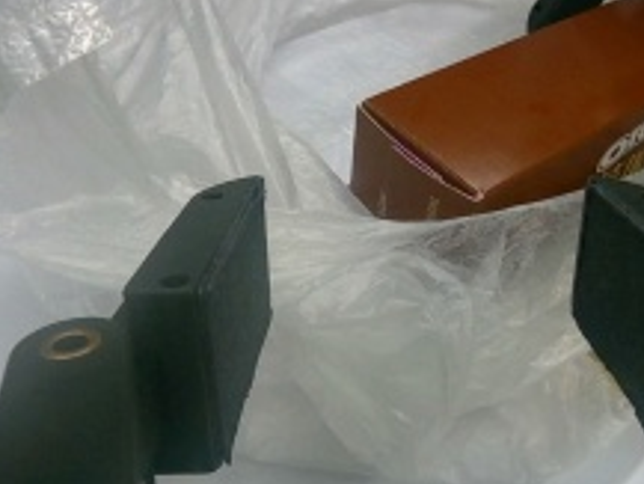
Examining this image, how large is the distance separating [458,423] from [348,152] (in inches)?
5.01

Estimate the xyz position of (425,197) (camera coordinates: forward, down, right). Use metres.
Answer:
(0.174, -0.012, 0.029)

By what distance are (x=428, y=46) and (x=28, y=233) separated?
0.775ft

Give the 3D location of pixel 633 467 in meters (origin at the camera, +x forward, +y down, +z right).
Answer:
(0.166, 0.061, 0.084)

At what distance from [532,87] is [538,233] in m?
0.068

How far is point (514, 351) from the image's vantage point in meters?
0.141

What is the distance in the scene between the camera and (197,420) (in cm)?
7.7

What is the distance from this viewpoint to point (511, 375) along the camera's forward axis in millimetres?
142

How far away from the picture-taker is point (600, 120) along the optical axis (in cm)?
18.2

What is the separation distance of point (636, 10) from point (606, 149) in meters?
0.078

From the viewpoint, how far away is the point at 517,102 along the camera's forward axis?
0.186m

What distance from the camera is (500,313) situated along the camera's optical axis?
5.44 inches

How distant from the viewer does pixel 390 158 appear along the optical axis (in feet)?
0.591

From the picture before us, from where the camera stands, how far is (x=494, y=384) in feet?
0.467

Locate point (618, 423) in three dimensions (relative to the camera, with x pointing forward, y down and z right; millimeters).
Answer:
(163, 48, 78)

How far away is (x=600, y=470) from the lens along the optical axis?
166mm

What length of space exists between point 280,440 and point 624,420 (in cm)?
9.1
